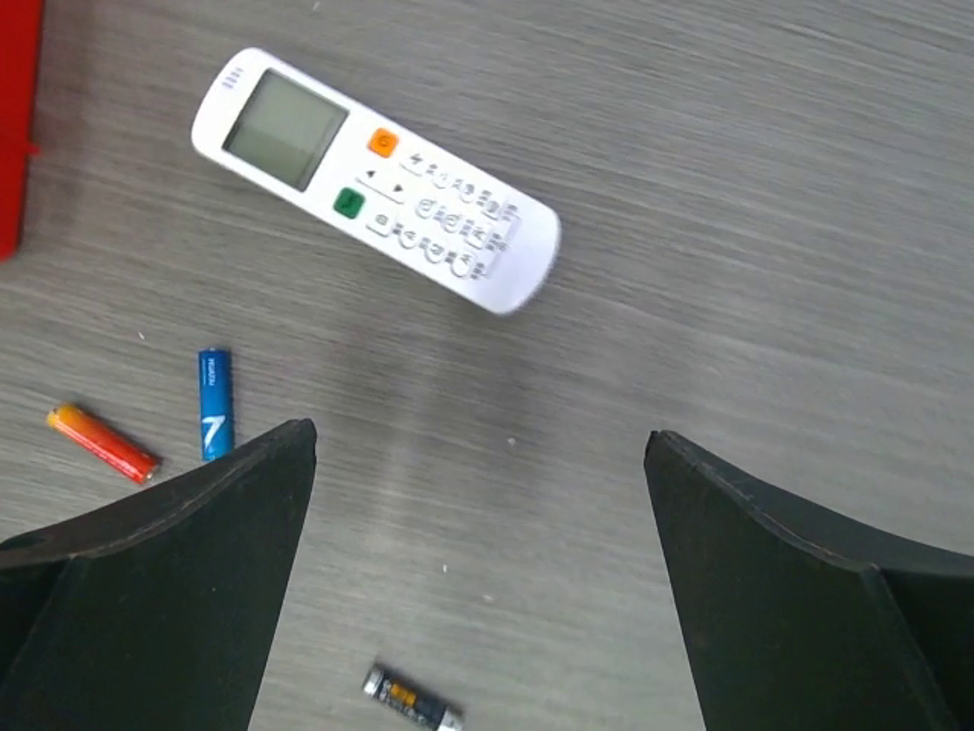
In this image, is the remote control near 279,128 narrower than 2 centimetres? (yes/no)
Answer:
no
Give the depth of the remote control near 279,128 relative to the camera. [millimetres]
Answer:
about 222 millimetres
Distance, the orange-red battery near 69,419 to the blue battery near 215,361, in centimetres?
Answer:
about 6 centimetres
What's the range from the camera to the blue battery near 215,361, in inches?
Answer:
about 9 inches
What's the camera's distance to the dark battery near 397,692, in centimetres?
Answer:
about 23 centimetres
